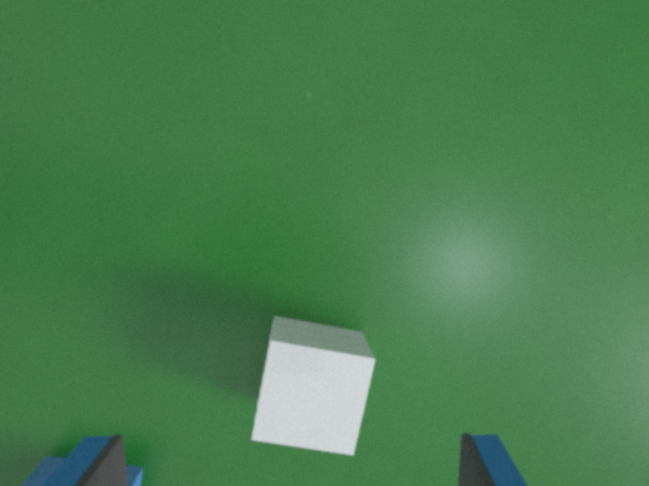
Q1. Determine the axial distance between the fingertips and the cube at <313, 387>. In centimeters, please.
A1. 8 centimeters.

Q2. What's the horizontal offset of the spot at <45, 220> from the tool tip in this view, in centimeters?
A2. Left: 12 centimeters.

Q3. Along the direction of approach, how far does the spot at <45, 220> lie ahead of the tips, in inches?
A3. 5 inches.

